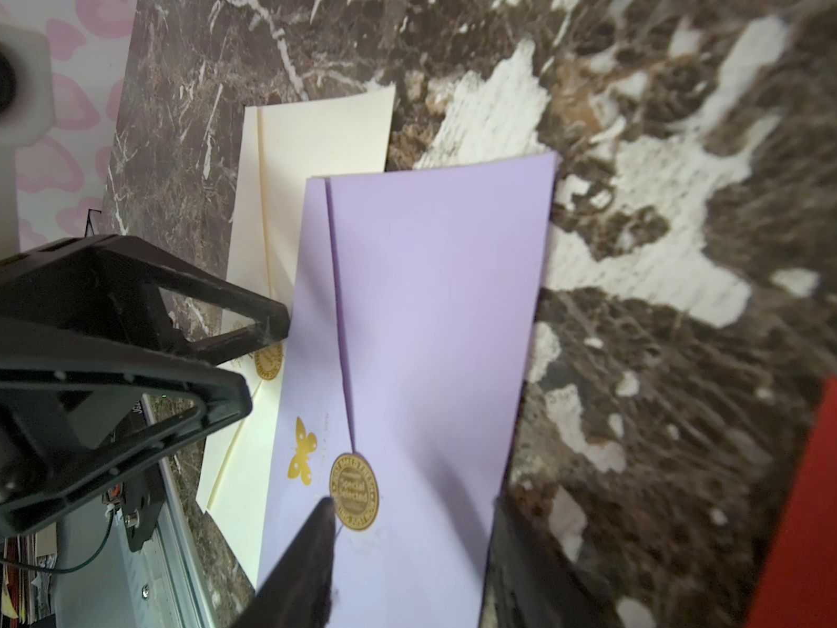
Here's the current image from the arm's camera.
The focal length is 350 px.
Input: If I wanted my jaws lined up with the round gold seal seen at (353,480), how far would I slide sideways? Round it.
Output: left 2 centimeters
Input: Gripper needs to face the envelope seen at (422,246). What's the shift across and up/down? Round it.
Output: right 0 centimeters / up 6 centimeters
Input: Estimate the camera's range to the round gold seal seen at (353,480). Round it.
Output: 13 centimeters
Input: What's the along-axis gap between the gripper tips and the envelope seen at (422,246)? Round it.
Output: 5 centimeters
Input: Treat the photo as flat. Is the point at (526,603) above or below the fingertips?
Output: below
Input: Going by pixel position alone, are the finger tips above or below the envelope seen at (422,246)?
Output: below
